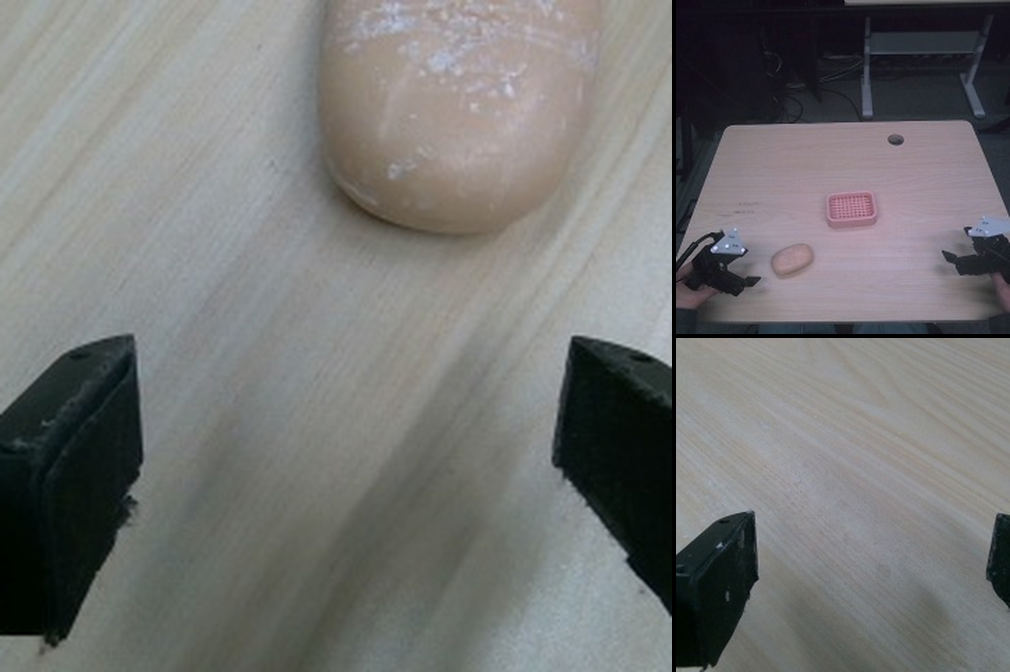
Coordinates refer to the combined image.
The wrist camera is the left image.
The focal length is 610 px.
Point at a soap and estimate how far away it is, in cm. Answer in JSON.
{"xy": [460, 107], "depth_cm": 11.5}
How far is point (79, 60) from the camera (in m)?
0.15
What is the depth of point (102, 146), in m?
0.15
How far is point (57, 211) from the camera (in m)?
0.14
